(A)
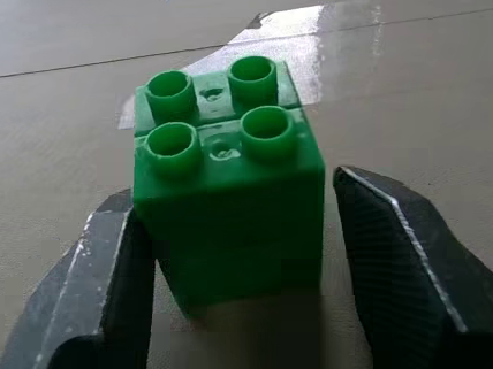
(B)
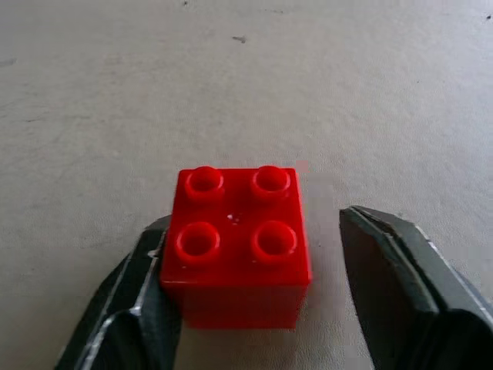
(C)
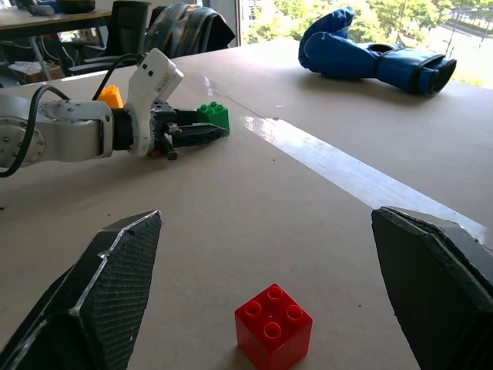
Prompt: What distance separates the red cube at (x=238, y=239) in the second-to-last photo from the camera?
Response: 71 mm

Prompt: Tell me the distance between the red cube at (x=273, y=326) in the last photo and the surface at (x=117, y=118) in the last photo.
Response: 267 mm

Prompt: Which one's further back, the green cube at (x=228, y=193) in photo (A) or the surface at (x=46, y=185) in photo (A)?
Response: the surface at (x=46, y=185) in photo (A)

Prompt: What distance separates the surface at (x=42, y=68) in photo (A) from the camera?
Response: 166 mm

